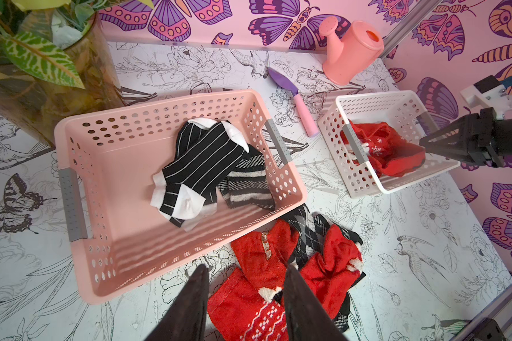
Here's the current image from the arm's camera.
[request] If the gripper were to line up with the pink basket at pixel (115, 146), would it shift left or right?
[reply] Left.
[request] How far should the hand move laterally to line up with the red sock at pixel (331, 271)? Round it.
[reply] Right by 14 centimeters.
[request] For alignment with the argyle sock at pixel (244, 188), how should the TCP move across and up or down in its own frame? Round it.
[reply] Left by 1 centimeter; down by 10 centimeters.
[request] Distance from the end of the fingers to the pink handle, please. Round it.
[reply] Around 40 centimeters.
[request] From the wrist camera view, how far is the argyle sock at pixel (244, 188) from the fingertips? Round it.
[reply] Around 24 centimeters.
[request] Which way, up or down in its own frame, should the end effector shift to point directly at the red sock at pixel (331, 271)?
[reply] Go down.
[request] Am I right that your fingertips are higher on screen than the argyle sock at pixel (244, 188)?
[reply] No.
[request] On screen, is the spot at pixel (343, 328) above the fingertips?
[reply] No.
